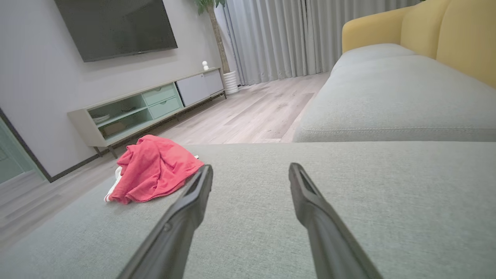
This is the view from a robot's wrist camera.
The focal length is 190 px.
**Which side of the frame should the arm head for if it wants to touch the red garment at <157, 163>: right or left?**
Left

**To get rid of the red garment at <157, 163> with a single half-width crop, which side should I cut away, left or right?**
Left

